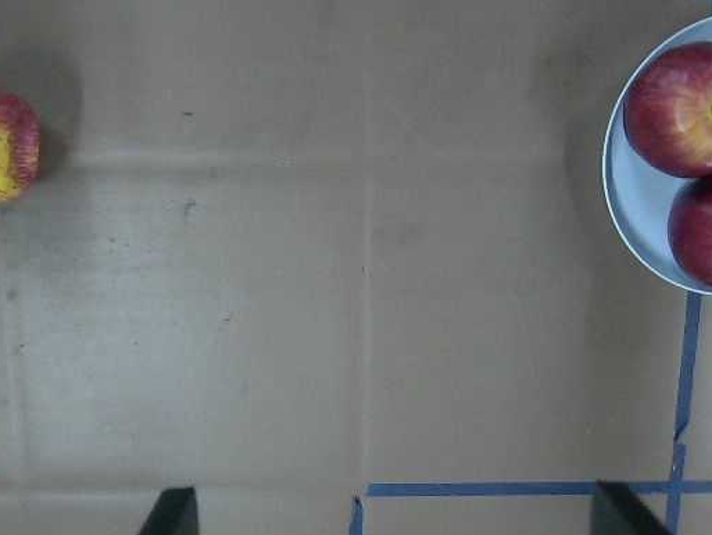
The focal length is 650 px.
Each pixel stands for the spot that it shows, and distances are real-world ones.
How far is pixel (578, 104) from pixel (396, 106)?
roughly 12.2 centimeters
How far is pixel (609, 186) from pixel (328, 534)?
roughly 31.9 centimeters
How far is pixel (337, 332) from pixel (467, 135)?
roughly 16.2 centimeters
Is pixel (328, 534) more distant from the camera than 60 centimeters?
No.
Guess how far pixel (578, 104) is from the lens.
Roughly 43.7 centimeters from the viewpoint.
Could you estimate how far pixel (442, 281) is from the camera?
It's 45.3 centimeters away.
Tell me the distance from the camera to pixel (337, 332).
45.6 centimeters or so.
